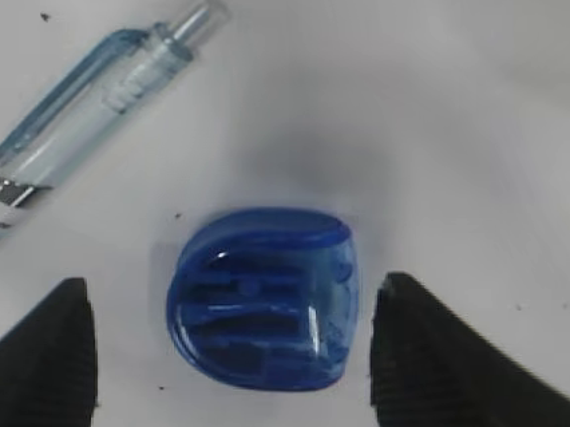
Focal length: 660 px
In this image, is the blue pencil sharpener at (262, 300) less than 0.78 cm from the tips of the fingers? no
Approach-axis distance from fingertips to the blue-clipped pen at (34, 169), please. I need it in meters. 0.030
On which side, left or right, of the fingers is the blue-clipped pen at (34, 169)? left
